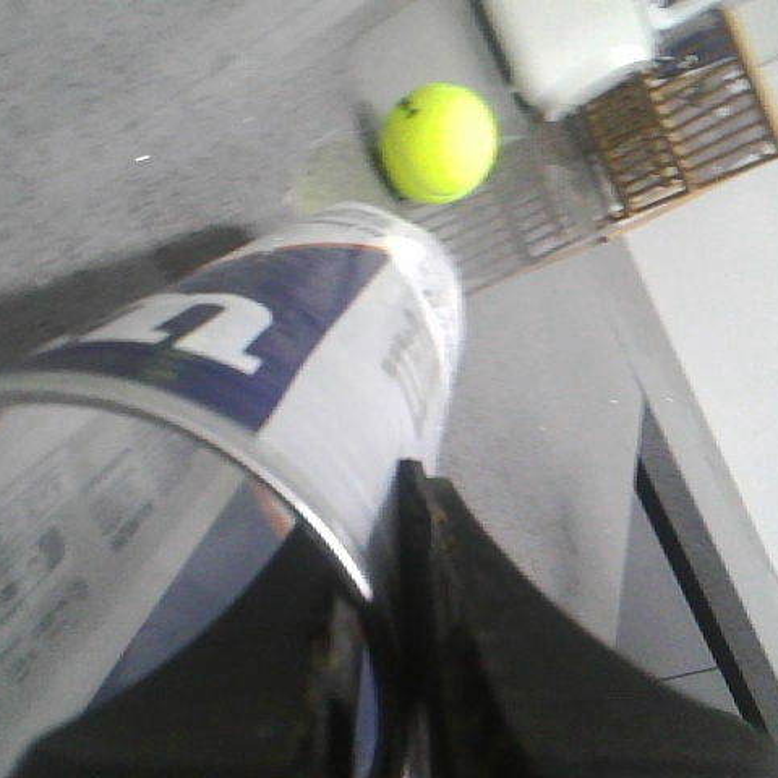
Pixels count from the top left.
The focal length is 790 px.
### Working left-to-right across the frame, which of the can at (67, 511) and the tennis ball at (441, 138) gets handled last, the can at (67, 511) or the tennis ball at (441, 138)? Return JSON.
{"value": "the tennis ball"}

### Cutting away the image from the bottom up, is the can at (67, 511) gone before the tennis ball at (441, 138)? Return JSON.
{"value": "yes"}

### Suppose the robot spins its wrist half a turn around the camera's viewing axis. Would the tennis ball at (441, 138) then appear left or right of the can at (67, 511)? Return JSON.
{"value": "left"}

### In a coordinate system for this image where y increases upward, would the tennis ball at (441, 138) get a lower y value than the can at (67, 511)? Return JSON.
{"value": "no"}

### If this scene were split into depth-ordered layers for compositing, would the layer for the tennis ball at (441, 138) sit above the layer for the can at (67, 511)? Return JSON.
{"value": "no"}

